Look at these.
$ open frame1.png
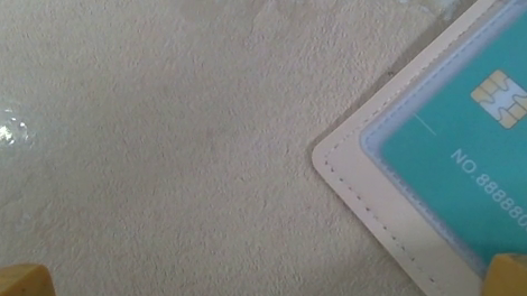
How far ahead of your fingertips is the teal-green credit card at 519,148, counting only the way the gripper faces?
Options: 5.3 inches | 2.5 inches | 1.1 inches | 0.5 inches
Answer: 0.5 inches
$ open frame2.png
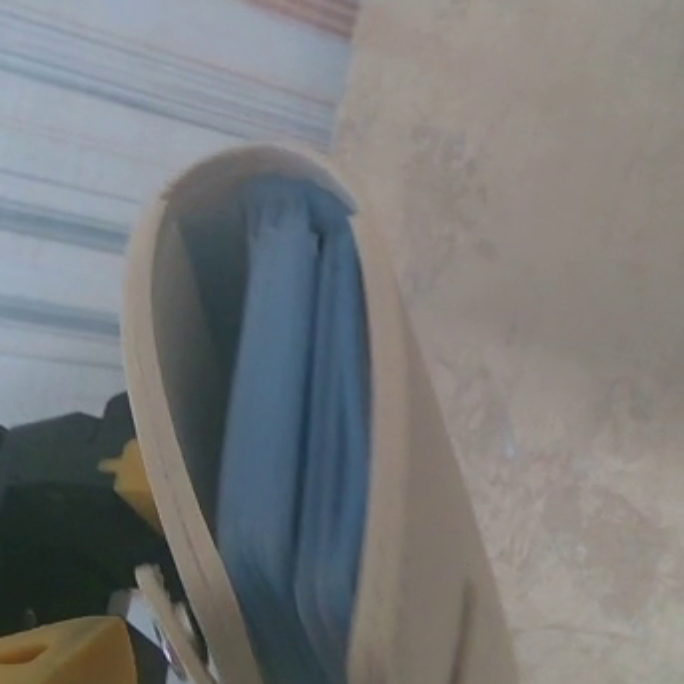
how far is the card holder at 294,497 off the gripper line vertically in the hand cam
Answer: 0.7 inches up
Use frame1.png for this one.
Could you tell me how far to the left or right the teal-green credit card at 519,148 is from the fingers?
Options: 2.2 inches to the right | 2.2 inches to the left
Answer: 2.2 inches to the right
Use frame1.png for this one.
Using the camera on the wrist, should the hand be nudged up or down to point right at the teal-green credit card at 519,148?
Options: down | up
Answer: up
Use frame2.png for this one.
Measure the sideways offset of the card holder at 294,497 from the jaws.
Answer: 0.6 inches to the left
